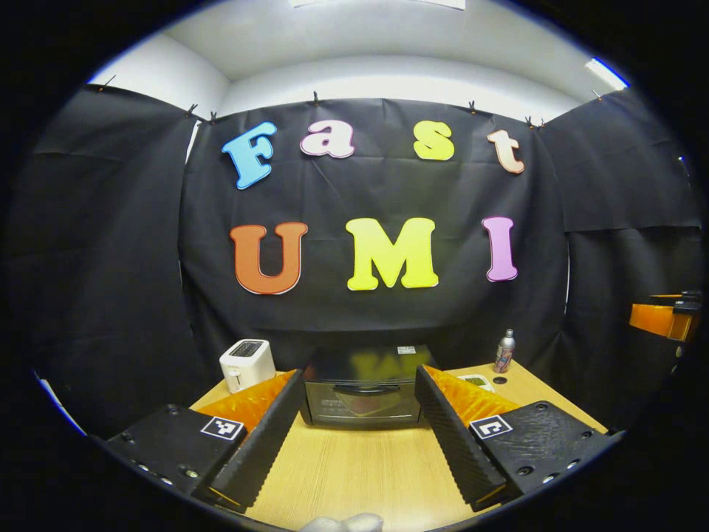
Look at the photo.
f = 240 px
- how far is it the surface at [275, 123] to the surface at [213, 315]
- Approximately 981 millimetres.
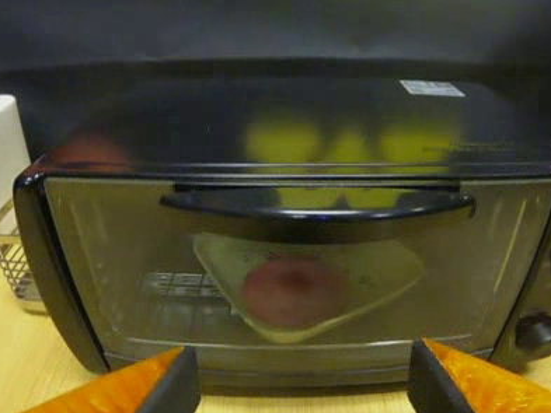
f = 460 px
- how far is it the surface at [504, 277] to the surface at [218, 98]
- Approximately 231 millimetres.
